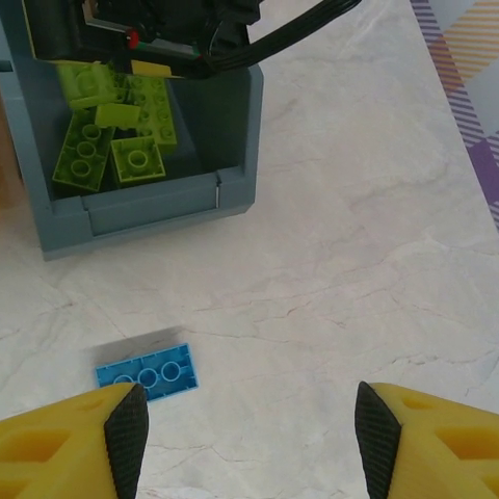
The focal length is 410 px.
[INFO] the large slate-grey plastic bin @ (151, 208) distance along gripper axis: 19.1cm.
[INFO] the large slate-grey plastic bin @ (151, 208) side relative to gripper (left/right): Left.
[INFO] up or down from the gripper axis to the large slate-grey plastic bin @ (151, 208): Down.
